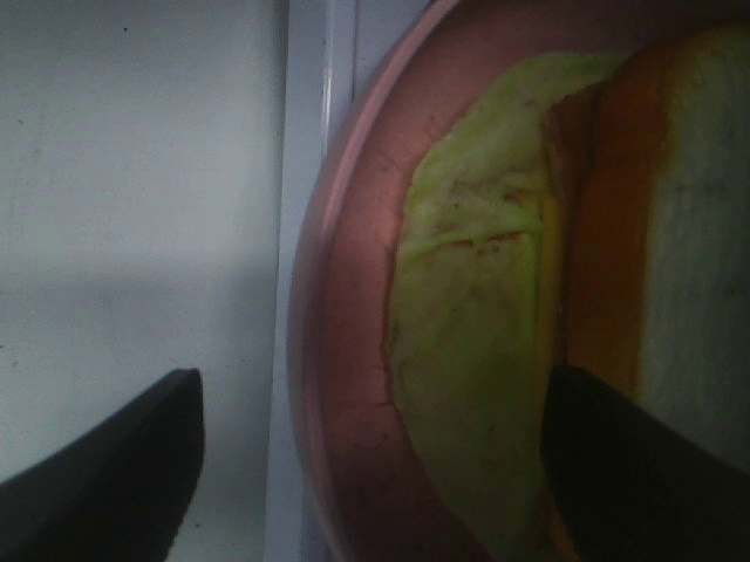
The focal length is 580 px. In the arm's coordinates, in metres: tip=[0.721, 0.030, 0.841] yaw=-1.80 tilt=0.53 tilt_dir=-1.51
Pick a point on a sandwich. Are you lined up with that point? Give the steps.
Sandwich: pixel (492, 282)
Going straight down, the gripper lands at: (235, 298)
Error right in the image ~ 0.052 m
Error up in the image ~ 0.015 m
Image right, in the arm's axes = (cos(yaw), sin(yaw)) = (cos(-1.80), sin(-1.80)) = (-0.227, -0.974)
Image up, in the arm's axes = (-sin(yaw), cos(yaw)) = (0.974, -0.227)
Move = error right * image right + error up * image up = 0.052 * (-0.227, -0.974) + 0.015 * (0.974, -0.227) = (0.003, -0.054) m
Goal = tip + move = (0.721, 0.030) + (0.003, -0.054) = (0.724, -0.024) m
Distance to move = sqrt(0.003**2 + (-0.054)**2) = 0.054 m
Lined up (within 0.02 m)? 0.054 >= 0.02, so no
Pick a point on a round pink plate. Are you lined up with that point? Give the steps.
Round pink plate: pixel (353, 388)
Going straight down, the gripper lands at: (235, 298)
Error right in the image ~ 0.011 m
Error up in the image ~ -0.009 m
Image right, in the arm's axes = (cos(yaw), sin(yaw)) = (cos(-1.80), sin(-1.80)) = (-0.227, -0.974)
Image up, in the arm's axes = (-sin(yaw), cos(yaw)) = (0.974, -0.227)
Move = error right * image right + error up * image up = 0.011 * (-0.227, -0.974) + (-0.009) * (0.974, -0.227) = (-0.011, -0.009) m
Goal = tip + move = (0.721, 0.030) + (-0.011, -0.009) = (0.710, 0.021) m
Distance to move = sqrt((-0.011)**2 + (-0.009)**2) = 0.014 m
Lined up (within 0.02 m)? 0.014 < 0.02, so yes
